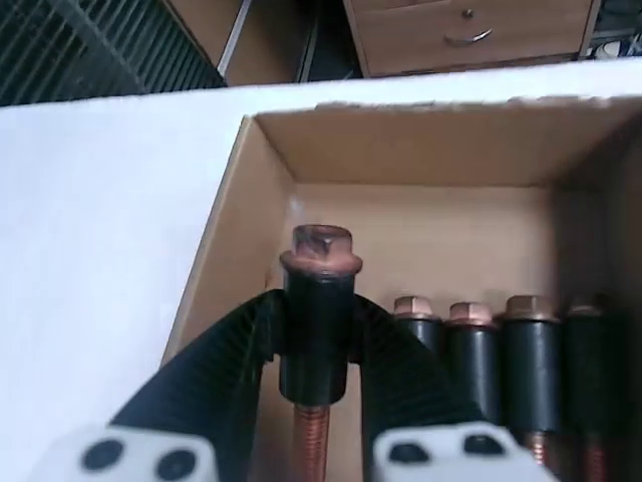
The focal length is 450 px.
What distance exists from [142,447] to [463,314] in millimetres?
119

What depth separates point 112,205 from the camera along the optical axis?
0.276m

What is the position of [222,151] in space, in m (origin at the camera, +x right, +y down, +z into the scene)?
(-0.065, -0.054, 0.272)

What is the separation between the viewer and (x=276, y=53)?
123.3cm

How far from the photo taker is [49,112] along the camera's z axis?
34.4 centimetres

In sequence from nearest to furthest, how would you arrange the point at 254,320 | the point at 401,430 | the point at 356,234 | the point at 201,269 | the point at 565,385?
the point at 401,430 < the point at 254,320 < the point at 565,385 < the point at 201,269 < the point at 356,234

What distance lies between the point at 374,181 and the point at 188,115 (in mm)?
146

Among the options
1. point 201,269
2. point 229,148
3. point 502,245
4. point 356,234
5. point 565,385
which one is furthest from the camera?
point 229,148

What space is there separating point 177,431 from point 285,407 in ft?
0.364

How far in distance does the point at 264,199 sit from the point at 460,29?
3.162ft

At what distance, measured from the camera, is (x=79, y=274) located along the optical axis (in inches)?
10.09

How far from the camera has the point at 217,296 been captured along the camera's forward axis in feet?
0.584

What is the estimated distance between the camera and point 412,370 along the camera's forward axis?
10.0 centimetres

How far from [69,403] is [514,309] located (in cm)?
20.6

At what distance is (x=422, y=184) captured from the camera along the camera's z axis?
21.5cm

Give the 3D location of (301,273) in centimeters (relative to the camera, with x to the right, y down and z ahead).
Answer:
(-0.8, 0.9, 11.9)

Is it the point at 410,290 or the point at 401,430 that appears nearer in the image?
the point at 401,430

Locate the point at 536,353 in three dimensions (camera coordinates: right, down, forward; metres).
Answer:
(0.069, 0.038, 0.152)

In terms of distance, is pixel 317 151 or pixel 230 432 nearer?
pixel 230 432

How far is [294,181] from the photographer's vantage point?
23.6 cm

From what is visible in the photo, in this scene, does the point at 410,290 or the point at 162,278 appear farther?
the point at 162,278

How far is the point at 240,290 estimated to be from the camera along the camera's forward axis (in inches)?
7.63

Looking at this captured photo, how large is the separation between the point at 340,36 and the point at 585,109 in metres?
1.345
